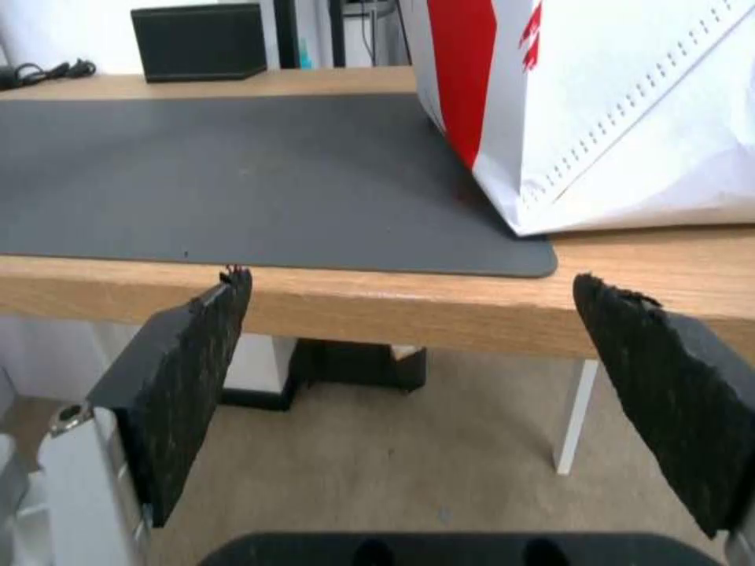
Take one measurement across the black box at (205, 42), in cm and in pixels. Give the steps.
Physical size ≈ 23.2 cm
Endpoints: (139, 46), (263, 39)
Size in the image = √((263 − 139)² + (46 − 39)²) = 124 px
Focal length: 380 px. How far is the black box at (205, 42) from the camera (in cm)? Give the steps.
Distance from the camera = focal length × physical size ÷ size in the image = 380 × 23.2 ÷ 124 = 71.1 cm
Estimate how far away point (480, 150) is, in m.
0.230
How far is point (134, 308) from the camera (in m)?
0.230
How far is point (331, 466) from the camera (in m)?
1.072
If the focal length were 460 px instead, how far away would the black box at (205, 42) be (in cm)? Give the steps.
Distance from the camera = focal length × physical size ÷ size in the image = 460 × 23.2 ÷ 124 = 86.1 cm
